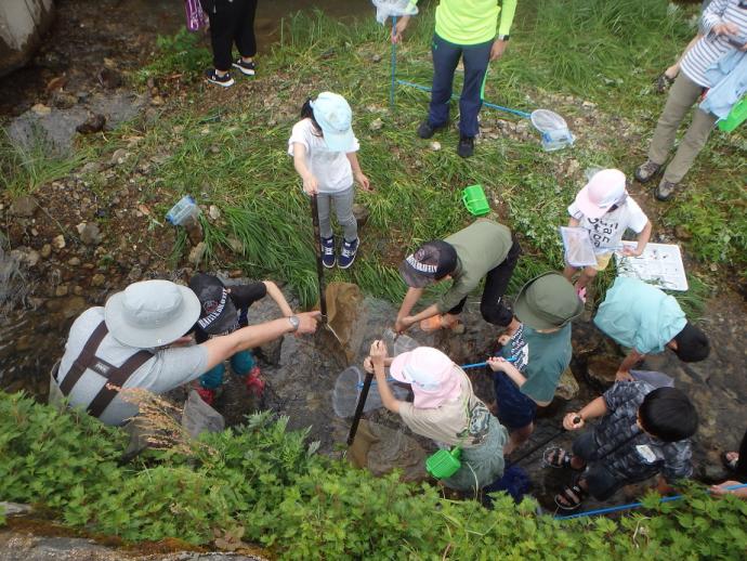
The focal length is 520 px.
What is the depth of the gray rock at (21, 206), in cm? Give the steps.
Opposite edges: (9, 206), (38, 206)
Physical size ≈ 23.0 cm
Apparent size = 38 - 9 = 29 px
Depth = focal length * physical size / apparent size = 520 * 23.0 / 29 = 412.4 cm
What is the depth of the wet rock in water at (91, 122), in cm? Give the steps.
Opposite edges: (76, 126), (106, 121)
Physical size ≈ 28.7 cm
Apparent size = sqrt((106 - 76)^2 + (126 - 121)^2) = 30 px
Depth = focal length * physical size / apparent size = 520 * 28.7 / 30 = 497.5 cm
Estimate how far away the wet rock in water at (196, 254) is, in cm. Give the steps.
Opposite edges: (202, 241), (193, 264)
Physical size ≈ 19.7 cm
Apparent size = sqrt((202 - 193)^2 + (264 - 241)^2) = 25 px
Depth = focal length * physical size / apparent size = 520 * 19.7 / 25 = 409.8 cm
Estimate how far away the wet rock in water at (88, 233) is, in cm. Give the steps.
Opposite edges: (78, 234), (102, 234)
Physical size ≈ 19.7 cm
Apparent size = 102 - 78 = 24 px
Depth = focal length * physical size / apparent size = 520 * 19.7 / 24 = 426.8 cm
